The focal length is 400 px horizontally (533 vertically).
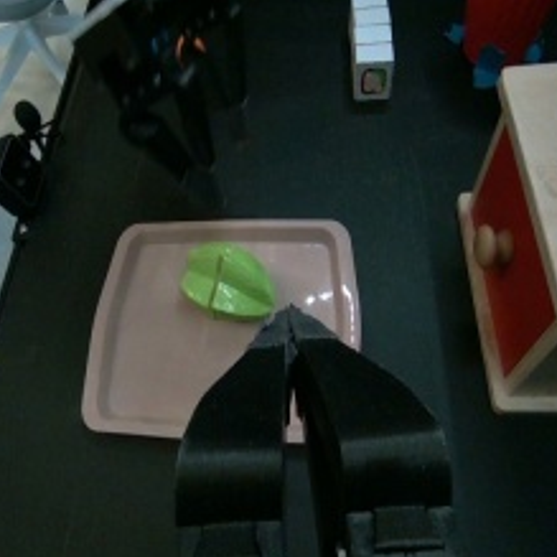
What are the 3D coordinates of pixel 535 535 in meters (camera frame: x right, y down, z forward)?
(0.169, 0.127, 0.263)

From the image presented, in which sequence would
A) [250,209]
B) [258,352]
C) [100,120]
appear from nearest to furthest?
[258,352] → [250,209] → [100,120]

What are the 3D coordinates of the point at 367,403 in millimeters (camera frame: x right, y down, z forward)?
(18, 19, 83)

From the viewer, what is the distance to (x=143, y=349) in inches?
13.08

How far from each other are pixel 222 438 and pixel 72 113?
483 millimetres

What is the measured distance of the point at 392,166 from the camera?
15.62 inches

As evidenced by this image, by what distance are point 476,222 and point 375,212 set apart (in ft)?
0.283

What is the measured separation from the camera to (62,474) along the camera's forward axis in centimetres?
29.9

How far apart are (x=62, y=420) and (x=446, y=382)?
0.304 metres

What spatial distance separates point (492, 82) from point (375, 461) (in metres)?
0.448

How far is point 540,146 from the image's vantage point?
254 millimetres

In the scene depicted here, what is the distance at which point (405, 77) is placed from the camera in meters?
0.448

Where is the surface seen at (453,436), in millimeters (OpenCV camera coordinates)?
(128, 86, 291)

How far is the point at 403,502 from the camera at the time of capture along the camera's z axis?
0.071 metres

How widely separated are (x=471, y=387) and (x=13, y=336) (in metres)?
0.386

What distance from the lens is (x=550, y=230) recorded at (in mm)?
232

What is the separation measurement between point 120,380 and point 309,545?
175 millimetres

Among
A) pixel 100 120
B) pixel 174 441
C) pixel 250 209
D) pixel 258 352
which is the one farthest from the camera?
pixel 100 120

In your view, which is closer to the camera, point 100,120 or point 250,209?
point 250,209

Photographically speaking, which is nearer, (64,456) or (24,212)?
(64,456)

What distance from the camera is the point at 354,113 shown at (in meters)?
0.430

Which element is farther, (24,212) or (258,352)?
(24,212)

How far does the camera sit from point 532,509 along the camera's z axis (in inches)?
10.60
